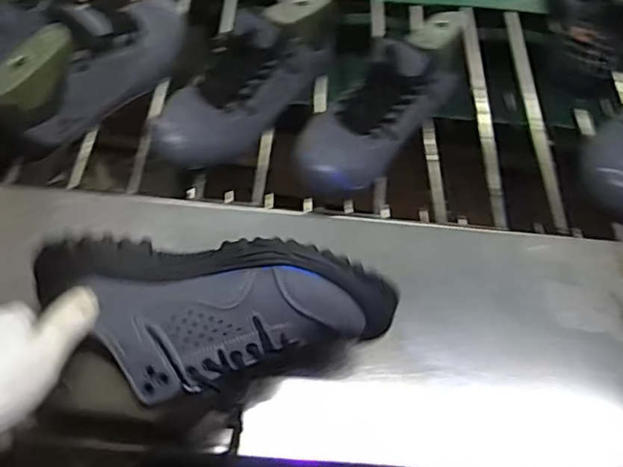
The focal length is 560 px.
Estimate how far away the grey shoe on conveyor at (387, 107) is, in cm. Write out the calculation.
Edge pixels: (432, 51), (311, 191)
Actual span ≈ 21.0 cm
Span in the image = sqrt((432 - 311)^2 + (191 - 51)^2) = 185 px
Distance = focal length * actual span / span in the image = 560 * 21.0 / 185 = 63.6 cm
